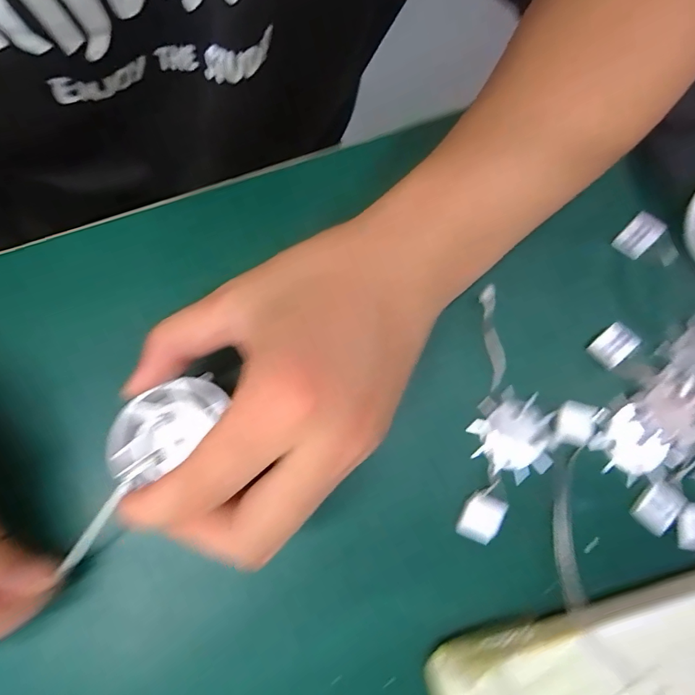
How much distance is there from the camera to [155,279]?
258 millimetres

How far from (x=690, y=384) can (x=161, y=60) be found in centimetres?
31.0

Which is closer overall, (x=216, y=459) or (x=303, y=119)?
(x=216, y=459)

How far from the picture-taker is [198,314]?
0.175 m

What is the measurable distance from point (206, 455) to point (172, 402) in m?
0.049

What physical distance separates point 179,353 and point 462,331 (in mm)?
134

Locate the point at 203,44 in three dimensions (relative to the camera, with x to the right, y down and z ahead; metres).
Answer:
(-0.071, -0.149, 0.216)

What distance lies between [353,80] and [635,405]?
273 millimetres

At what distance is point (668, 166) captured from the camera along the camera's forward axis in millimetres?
247

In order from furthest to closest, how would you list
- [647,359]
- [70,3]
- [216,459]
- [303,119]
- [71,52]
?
1. [303,119]
2. [647,359]
3. [71,52]
4. [70,3]
5. [216,459]

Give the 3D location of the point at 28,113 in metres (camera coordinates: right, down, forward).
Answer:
(-0.166, -0.122, 0.229)

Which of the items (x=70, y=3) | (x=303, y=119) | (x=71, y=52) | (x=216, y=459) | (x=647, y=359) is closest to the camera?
(x=216, y=459)

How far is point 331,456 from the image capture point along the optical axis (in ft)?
0.487

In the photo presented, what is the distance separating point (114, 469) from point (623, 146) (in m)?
0.265

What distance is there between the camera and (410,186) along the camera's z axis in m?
0.186

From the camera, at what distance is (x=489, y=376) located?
22.0 centimetres

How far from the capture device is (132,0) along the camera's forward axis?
0.191 metres

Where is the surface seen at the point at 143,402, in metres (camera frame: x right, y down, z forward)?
(-0.086, 0.023, 0.186)

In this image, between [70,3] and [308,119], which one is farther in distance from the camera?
[308,119]

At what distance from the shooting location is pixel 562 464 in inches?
8.29

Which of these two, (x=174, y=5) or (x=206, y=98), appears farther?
(x=206, y=98)

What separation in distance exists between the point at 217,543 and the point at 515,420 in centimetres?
14.4

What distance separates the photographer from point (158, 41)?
0.701 ft
